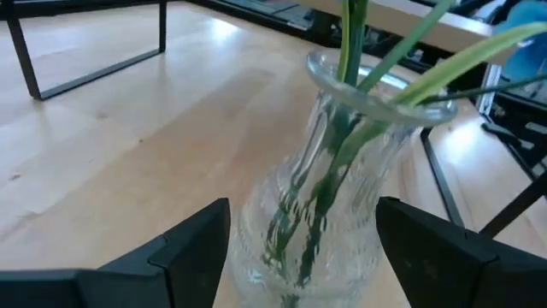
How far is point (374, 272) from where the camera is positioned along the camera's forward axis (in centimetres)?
19.1

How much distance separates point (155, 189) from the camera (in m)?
0.204

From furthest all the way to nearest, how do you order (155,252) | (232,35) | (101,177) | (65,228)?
(232,35), (101,177), (65,228), (155,252)

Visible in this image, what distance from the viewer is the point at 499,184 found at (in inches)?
13.24

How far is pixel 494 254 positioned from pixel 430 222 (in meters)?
0.019

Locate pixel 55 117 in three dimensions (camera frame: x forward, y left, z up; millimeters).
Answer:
(238, 191, 34)

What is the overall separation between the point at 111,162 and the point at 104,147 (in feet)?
0.066

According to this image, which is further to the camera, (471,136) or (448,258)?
(471,136)

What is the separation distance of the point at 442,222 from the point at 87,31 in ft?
1.646

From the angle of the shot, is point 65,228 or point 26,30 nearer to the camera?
point 65,228

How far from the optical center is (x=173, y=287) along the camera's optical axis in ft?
0.200

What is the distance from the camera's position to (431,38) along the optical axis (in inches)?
6.26

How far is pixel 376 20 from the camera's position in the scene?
0.531ft

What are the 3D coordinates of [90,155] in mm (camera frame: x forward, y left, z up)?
(214, 145, 1)

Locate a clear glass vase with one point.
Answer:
[316, 188]

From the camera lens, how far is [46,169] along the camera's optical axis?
193 mm

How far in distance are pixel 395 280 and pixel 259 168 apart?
0.138 m

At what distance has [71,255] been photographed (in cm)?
15.2
